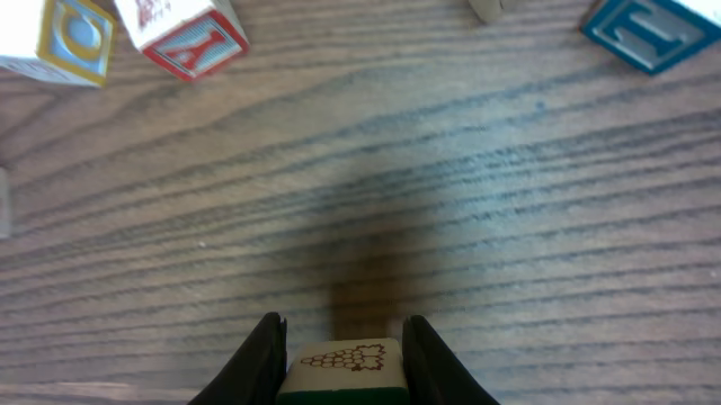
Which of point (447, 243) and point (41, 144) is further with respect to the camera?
point (41, 144)

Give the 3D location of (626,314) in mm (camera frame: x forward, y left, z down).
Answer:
(121, -90, 38)

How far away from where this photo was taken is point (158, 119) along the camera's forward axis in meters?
0.148

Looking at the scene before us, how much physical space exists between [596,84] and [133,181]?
0.179m

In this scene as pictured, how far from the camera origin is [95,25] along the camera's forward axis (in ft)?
0.468

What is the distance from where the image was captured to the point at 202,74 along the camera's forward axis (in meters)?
0.144

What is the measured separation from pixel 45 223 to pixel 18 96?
5.7cm

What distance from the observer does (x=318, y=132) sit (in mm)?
139

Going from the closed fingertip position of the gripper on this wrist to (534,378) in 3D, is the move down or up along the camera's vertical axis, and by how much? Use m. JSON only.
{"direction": "down", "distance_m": 0.026}

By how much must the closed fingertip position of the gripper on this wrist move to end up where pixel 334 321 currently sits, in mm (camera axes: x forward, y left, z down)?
(39, 8, 9)

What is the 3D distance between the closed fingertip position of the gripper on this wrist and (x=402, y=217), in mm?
50

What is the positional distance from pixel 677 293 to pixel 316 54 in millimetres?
151

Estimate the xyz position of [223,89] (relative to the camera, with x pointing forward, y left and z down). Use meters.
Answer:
(0.145, 0.053, -0.044)

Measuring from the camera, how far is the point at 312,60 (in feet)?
0.462

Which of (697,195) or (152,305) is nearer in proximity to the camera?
(697,195)

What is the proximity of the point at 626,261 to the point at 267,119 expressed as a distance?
137mm

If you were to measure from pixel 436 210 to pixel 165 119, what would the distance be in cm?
11.4

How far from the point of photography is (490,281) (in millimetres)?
127

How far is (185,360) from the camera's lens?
140 millimetres

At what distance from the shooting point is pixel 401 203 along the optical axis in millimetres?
133

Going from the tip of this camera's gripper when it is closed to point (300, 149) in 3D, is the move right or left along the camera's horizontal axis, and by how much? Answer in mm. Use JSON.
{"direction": "left", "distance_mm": 21}

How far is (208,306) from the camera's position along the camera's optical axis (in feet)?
0.460

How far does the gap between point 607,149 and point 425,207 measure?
6.5 cm

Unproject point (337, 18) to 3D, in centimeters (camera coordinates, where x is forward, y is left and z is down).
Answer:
(14.0, 0.8, -7.0)
